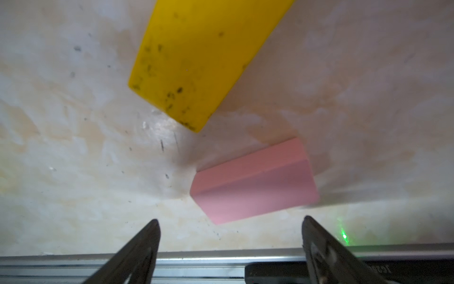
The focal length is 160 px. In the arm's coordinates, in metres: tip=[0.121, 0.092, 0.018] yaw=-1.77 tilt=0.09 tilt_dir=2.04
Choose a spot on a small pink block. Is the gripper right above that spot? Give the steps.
Small pink block: pixel (253, 182)
Going straight down, the gripper lands at: (230, 207)
Offset right in the image ≈ 0.012 m
Offset up in the image ≈ 0.037 m
Image right, in the arm's axes = (cos(yaw), sin(yaw)) = (cos(-1.77), sin(-1.77)) = (-0.198, -0.980)
Image up, in the arm's axes = (-sin(yaw), cos(yaw)) = (0.980, -0.198)
Move = offset right * image right + offset up * image up = 0.012 * (-0.198, -0.980) + 0.037 * (0.980, -0.198) = (0.034, -0.019) m
Goal = tip + move = (0.121, 0.092) + (0.034, -0.019) = (0.155, 0.073) m
Length of the move = sqrt(0.034^2 + (-0.019)^2) = 0.039 m
Lined up (within 0.02 m)? 0.039 >= 0.02, so no
